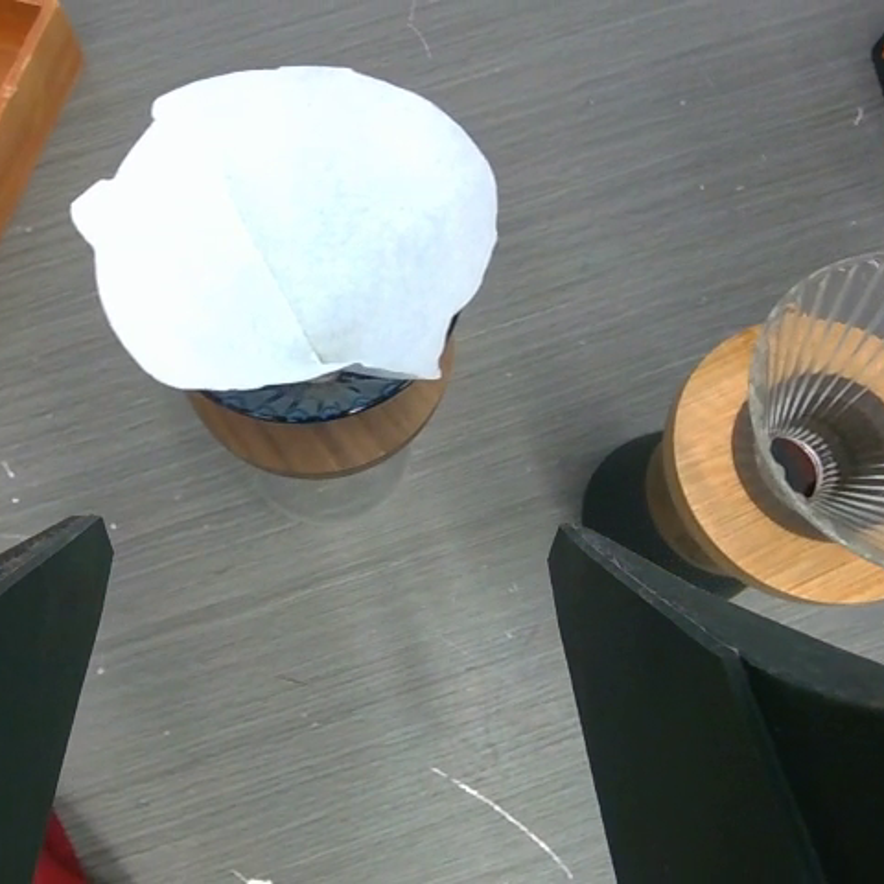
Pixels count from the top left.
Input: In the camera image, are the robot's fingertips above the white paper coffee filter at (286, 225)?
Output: no
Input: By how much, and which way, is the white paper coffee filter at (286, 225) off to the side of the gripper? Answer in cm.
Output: left: 1
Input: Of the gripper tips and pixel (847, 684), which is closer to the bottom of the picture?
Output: pixel (847, 684)
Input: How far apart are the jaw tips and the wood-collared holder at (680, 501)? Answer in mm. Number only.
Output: 170
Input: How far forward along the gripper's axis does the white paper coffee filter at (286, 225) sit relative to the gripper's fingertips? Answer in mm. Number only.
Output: 100
